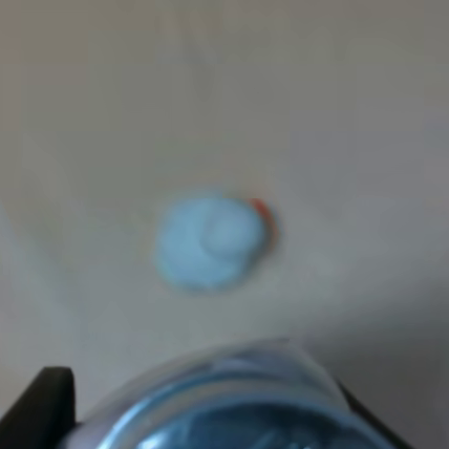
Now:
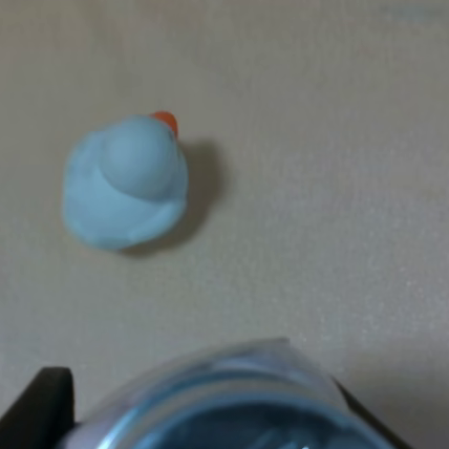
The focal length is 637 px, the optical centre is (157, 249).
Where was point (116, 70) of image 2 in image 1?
[232, 152]
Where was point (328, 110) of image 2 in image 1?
[386, 222]
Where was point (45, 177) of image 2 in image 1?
[156, 229]
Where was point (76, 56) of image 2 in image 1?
[202, 132]
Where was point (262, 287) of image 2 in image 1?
[303, 350]
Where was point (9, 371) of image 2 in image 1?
[96, 381]
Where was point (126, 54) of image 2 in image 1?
[243, 140]
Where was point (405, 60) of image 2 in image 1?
out of view
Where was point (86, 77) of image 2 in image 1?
[207, 152]
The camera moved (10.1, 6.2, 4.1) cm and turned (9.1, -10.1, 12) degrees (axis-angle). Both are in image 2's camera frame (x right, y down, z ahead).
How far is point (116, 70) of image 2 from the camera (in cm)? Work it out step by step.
Match in image 1: (232, 152)
Lens distortion: small
With the camera's turn undone = (232, 152) rotated by (-9.1, 10.1, -12) degrees = (335, 226)
Shift in x = 335 - 116 = 219 px
Pixels from centre = 335 - 157 = 178 px
Depth = (focal length * move right - pixels from centre * move ahead) / shift = (637 * 10.1 - 178 * 4.1) / 219 = (6433.7 - 729.8) / 219 = 5703.9 / 219 = 26.0 cm
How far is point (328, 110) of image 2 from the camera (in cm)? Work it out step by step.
Match in image 1: (386, 222)
Lens distortion: small
With the camera's turn undone = (386, 222) rotated by (-9.1, 10.1, -12) degrees = (521, 261)
Shift in x = 521 - 328 = 193 px
Pixels from centre = 521 - 157 = 364 px
Depth = (focal length * move right - pixels from centre * move ahead) / shift = (637 * 10.1 - 364 * 4.1) / 193 = (6433.7 - 1492.4) / 193 = 4941.3 / 193 = 25.6 cm
